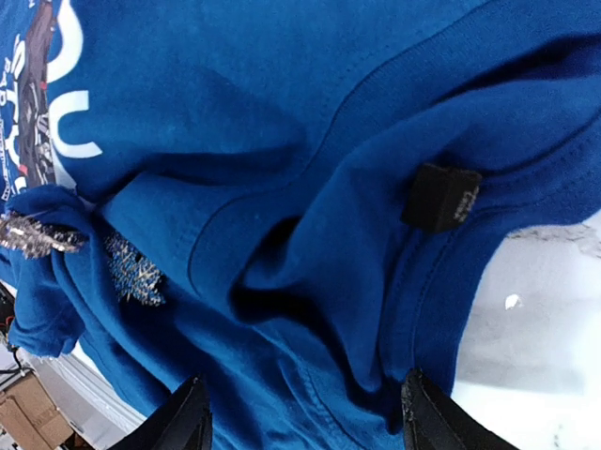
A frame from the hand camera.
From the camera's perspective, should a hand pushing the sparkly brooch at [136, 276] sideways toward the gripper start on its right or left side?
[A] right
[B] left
B
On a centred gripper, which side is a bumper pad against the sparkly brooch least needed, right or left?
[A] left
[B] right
B
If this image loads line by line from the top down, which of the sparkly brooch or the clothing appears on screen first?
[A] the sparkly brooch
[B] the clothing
B
